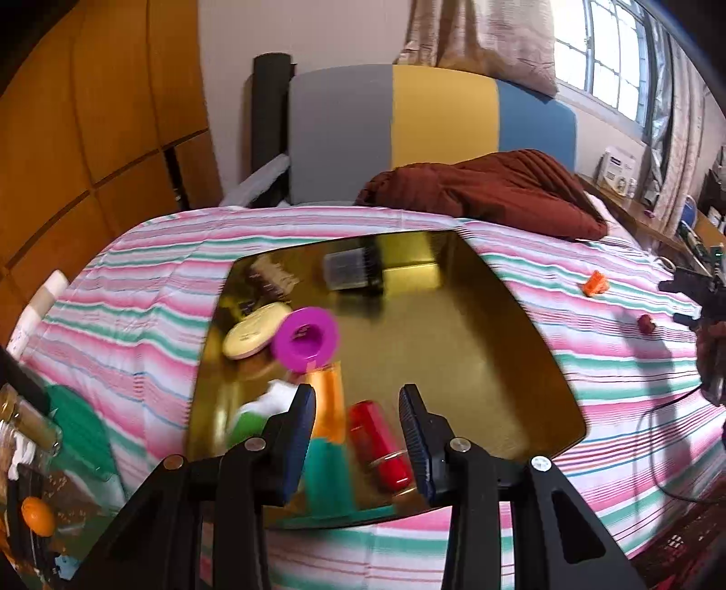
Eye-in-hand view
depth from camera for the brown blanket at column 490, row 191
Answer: 44.1cm
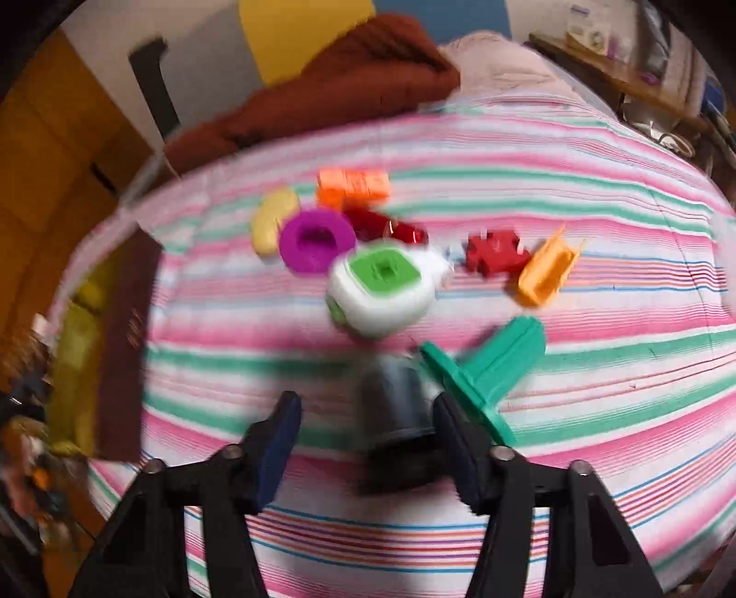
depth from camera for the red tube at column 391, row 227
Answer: 18.9cm
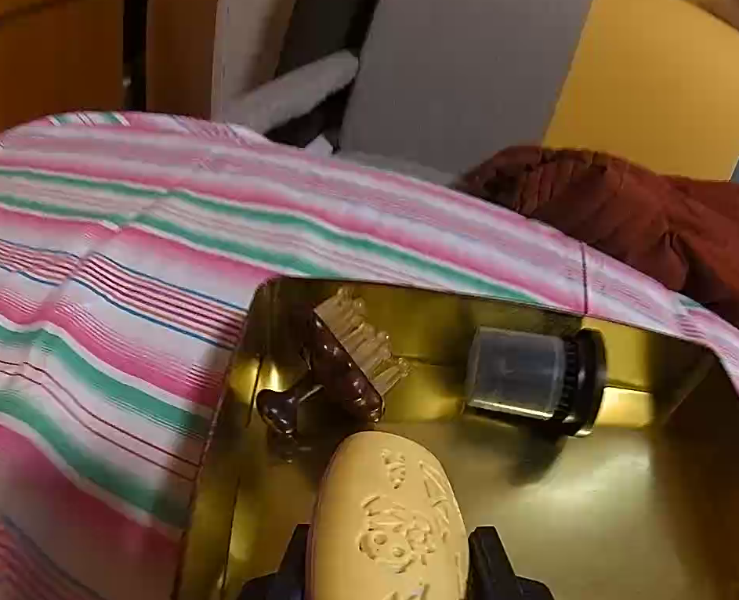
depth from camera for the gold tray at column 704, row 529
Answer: 20.2cm
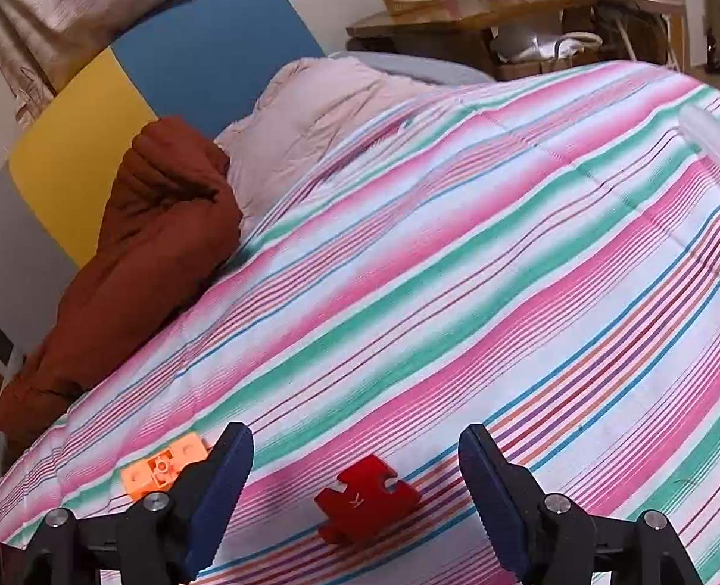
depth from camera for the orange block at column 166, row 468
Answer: 17.4cm
